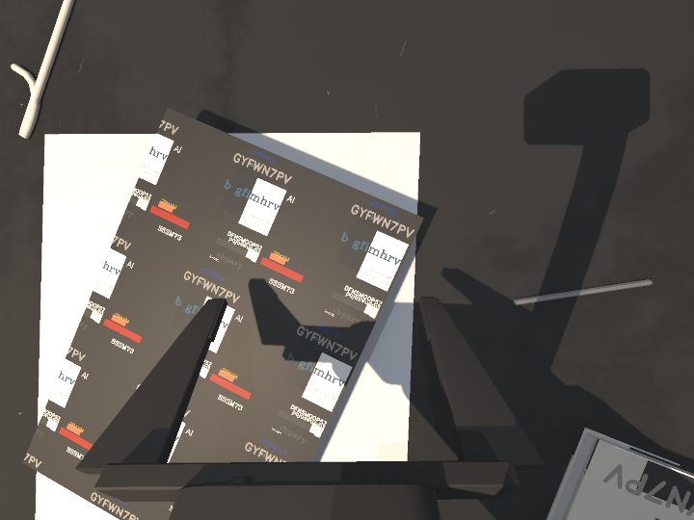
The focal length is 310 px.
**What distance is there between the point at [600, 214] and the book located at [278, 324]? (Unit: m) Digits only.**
0.179

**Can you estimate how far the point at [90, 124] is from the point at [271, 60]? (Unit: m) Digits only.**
0.122

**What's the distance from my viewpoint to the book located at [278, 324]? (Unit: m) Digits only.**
0.157

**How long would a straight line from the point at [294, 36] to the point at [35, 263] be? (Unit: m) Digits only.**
0.217

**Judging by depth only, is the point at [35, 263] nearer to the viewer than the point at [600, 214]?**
No

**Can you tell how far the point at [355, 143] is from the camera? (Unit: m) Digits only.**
0.174

